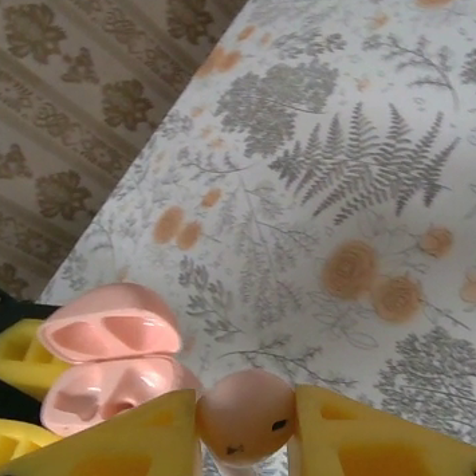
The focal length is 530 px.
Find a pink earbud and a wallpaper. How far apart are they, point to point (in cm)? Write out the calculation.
Pink earbud: pixel (244, 416), depth: about 8.0 cm
Wallpaper: pixel (3, 44), depth: about 58.2 cm
Difference in the image plane: about 34.5 cm
Depth difference = 58.2 - 8.0 = 50.2 cm
Straight-line distance = sqrt(difference in the image plane^2 + depth difference^2) = sqrt(34.5^2 + 50.2^2) = 60.9 cm
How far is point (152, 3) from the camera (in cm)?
65.5
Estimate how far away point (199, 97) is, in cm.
58.6
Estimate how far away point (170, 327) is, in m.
0.139
